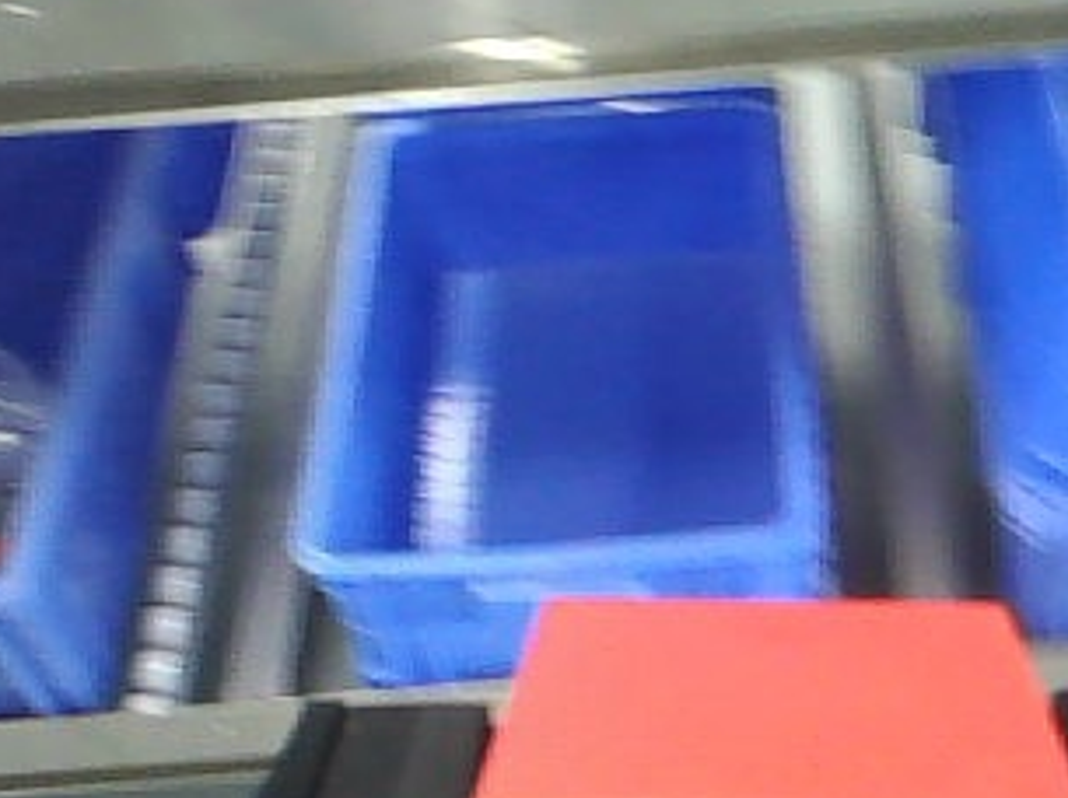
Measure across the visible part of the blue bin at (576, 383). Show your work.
True size ≈ 32.5 cm
Edges: (318, 413), (809, 356)
Size in the image = sqrt((809 - 318)^2 + (413 - 356)^2) = 494 px
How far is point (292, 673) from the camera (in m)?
1.20
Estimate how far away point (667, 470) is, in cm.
129.3
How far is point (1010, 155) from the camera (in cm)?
114.2
